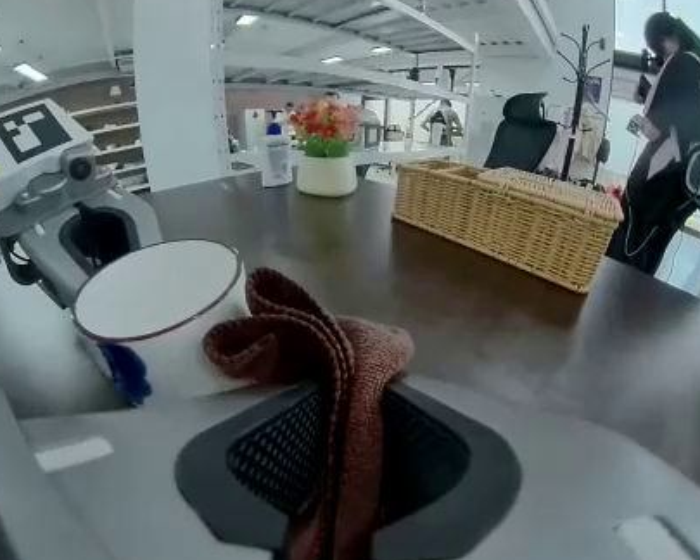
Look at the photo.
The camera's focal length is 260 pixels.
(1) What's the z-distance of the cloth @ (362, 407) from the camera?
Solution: 91 millimeters
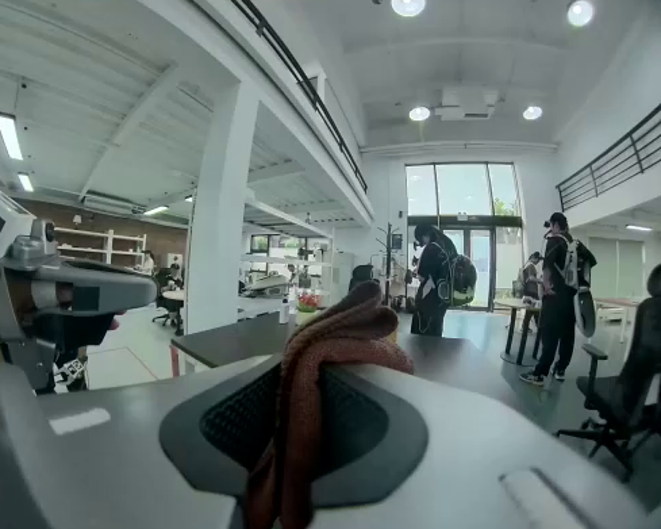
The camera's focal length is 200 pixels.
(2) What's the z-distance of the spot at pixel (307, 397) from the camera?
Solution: 92 millimeters
